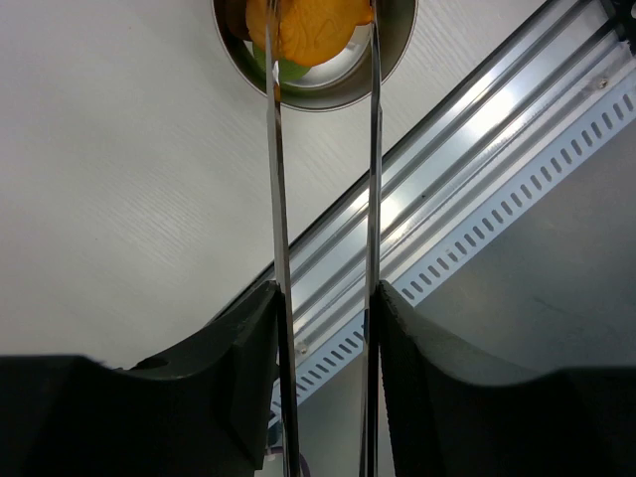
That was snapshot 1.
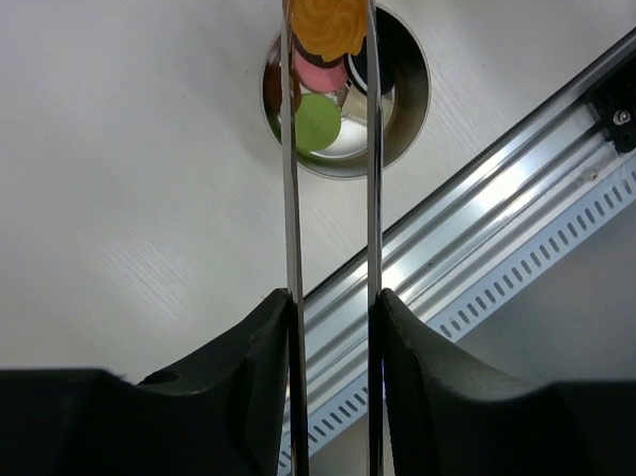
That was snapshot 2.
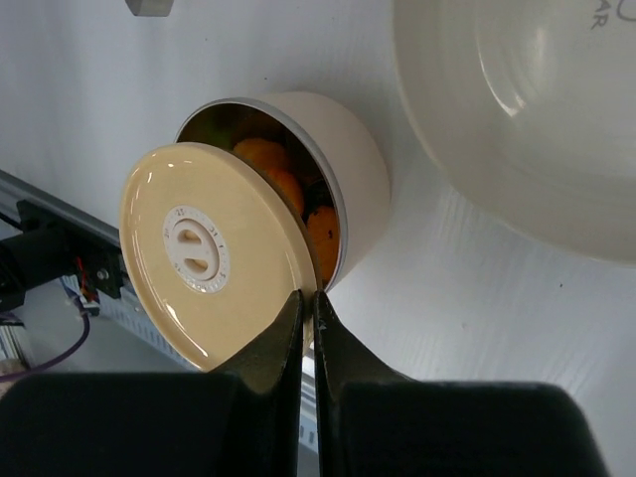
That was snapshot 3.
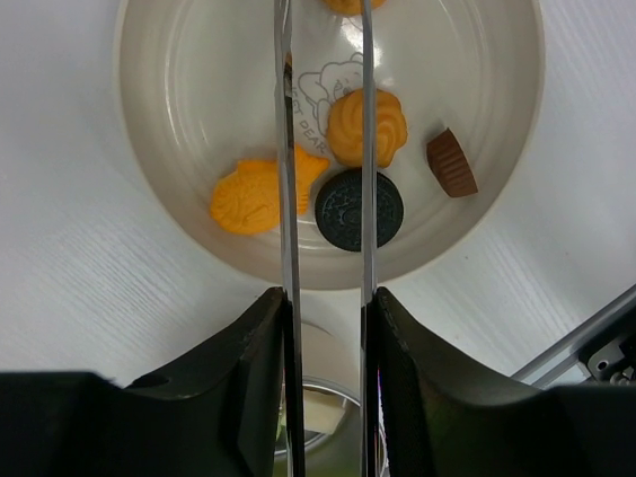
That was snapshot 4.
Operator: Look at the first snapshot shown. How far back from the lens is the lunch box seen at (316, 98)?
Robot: Estimated at 26.3 cm.
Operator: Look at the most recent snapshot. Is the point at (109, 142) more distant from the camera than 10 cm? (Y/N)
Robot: Y
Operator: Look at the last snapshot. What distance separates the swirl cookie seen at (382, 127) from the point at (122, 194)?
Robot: 13.8 cm
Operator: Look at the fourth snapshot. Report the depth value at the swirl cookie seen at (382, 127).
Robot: 21.8 cm, roughly.
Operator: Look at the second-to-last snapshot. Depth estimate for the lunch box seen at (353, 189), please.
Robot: 18.1 cm, roughly.
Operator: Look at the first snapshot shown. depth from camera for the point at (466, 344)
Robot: I'd estimate 8.7 cm.
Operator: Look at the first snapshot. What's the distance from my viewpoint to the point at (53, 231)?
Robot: Roughly 30.9 cm.
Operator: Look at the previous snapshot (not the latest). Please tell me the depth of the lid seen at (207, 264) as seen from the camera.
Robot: Close to 17.1 cm.
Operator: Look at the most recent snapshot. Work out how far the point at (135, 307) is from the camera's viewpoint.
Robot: Depth: 25.2 cm.
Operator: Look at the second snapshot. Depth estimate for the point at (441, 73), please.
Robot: Its depth is about 34.2 cm.
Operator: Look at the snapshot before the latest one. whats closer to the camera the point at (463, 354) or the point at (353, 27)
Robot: The point at (353, 27).
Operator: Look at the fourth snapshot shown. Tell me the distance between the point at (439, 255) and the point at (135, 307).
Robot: Looks like 17.3 cm.
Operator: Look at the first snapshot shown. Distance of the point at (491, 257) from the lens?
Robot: Roughly 38.1 cm.
